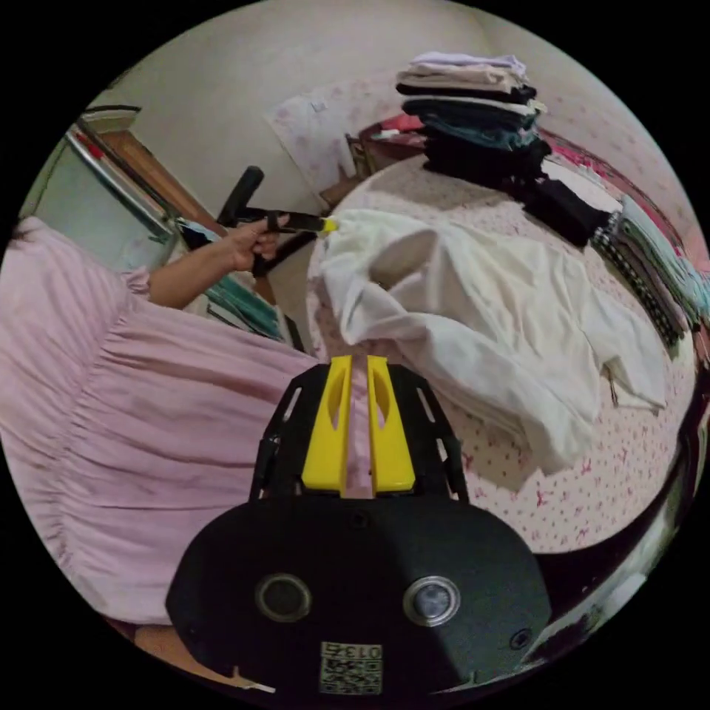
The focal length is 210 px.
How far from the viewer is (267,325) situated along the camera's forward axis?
0.98m

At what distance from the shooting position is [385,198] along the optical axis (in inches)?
24.02

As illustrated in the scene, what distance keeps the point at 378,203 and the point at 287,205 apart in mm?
1804

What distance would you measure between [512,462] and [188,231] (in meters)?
1.43

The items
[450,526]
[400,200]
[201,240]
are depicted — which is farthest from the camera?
[201,240]

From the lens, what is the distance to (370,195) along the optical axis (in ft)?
2.12

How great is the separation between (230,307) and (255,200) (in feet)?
5.52

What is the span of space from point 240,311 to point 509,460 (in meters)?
1.06

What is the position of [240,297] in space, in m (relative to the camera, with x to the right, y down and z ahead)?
(-0.542, -0.301, 0.875)

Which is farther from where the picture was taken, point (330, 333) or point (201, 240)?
point (201, 240)

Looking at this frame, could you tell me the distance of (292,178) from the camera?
155.5 centimetres

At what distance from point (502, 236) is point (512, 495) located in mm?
589

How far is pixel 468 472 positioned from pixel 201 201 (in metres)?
2.67

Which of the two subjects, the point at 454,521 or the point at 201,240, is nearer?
the point at 454,521

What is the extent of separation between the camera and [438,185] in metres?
0.55

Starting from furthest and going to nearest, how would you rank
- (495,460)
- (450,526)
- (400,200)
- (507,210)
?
(400,200) → (507,210) → (495,460) → (450,526)

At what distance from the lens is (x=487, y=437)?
0.30m

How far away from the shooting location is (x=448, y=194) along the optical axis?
0.52 metres

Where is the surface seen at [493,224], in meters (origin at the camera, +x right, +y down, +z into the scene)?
(0.385, -0.379, 0.426)

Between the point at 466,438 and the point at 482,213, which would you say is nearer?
the point at 466,438

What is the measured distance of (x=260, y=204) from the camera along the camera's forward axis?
167.1cm

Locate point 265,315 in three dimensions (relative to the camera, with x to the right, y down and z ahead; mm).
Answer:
(-460, -237, 1003)

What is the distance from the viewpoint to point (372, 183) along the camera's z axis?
0.68 m
